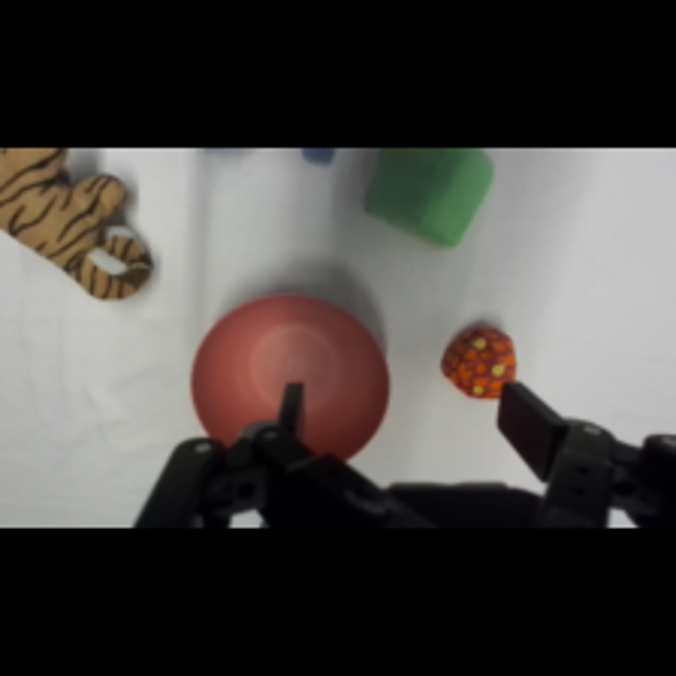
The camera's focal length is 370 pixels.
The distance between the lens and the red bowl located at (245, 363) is 0.368m.
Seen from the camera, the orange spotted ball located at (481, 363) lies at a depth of 0.329m.
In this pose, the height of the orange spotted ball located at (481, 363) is 0.057m.
